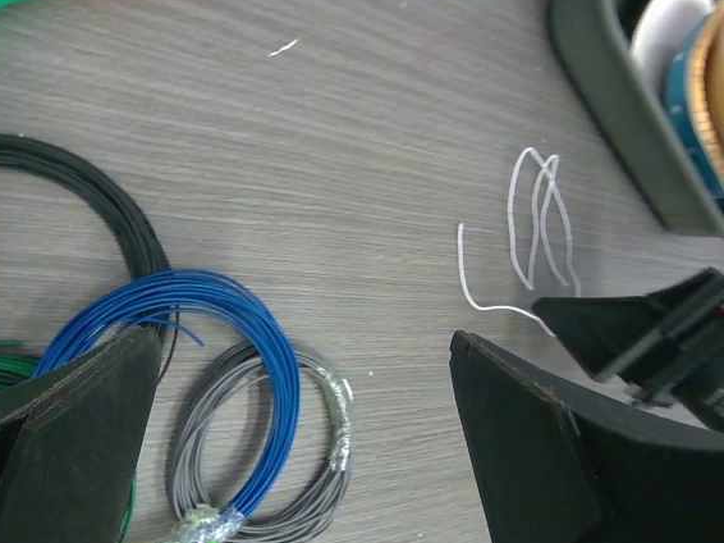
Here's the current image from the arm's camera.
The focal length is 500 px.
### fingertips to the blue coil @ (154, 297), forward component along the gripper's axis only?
6.4 centimetres

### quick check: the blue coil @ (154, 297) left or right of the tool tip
left

